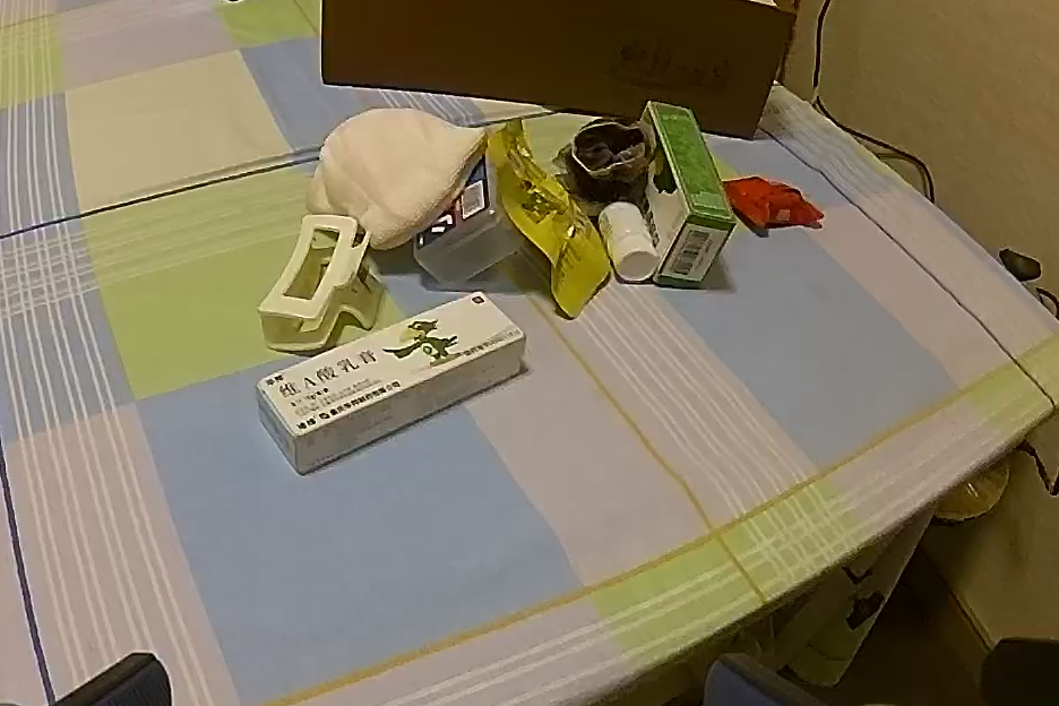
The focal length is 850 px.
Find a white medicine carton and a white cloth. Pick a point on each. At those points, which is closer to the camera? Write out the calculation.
White medicine carton: at (392, 381), depth ≈ 38.0 cm
White cloth: at (395, 166), depth ≈ 43.8 cm
Comparison: 38.0 < 43.8
Answer: white medicine carton
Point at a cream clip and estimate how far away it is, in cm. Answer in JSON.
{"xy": [315, 283], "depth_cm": 43.4}
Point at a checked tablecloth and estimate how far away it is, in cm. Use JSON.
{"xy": [345, 556], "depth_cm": 35.2}
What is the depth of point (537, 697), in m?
0.32
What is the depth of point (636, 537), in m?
0.37
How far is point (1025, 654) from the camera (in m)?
0.16
